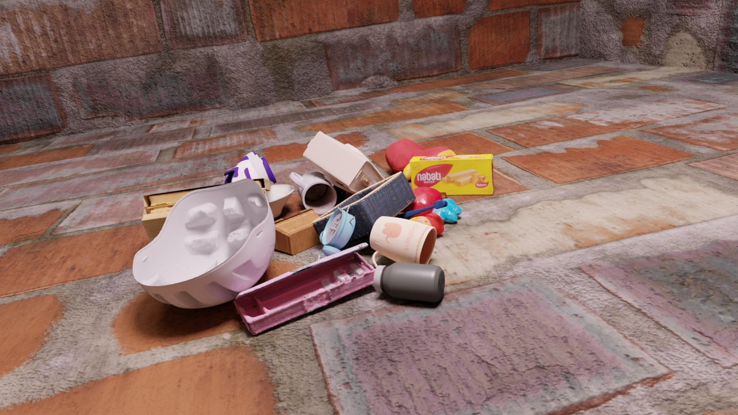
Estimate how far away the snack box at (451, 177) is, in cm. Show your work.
Edges: (410, 175), (492, 174)
Actual span ≈ 20.1 cm
Apparent span = sqrt((492 - 410)^2 + (175 - 174)^2) = 82 px
Focal length ≈ 530 px
Depth = focal length * actual span / apparent span = 530 * 20.1 / 82 = 129.9 cm
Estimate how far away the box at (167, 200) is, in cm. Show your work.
Edges: (146, 233), (269, 182)
Actual span ≈ 28.1 cm
Apparent span = sqrt((269 - 146)^2 + (233 - 182)^2) = 133 px
Depth = focal length * actual span / apparent span = 530 * 28.1 / 133 = 112.0 cm
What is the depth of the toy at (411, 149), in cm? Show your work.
Edges: (385, 157), (455, 154)
Actual span ≈ 19.3 cm
Apparent span = sqrt((455 - 385)^2 + (157 - 154)^2) = 70 px
Depth = focal length * actual span / apparent span = 530 * 19.3 / 70 = 146.1 cm
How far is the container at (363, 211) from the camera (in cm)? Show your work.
Edges: (317, 233), (403, 174)
Actual span ≈ 21.6 cm
Apparent span = sqrt((403 - 317)^2 + (233 - 174)^2) = 104 px
Depth = focal length * actual span / apparent span = 530 * 21.6 / 104 = 110.1 cm
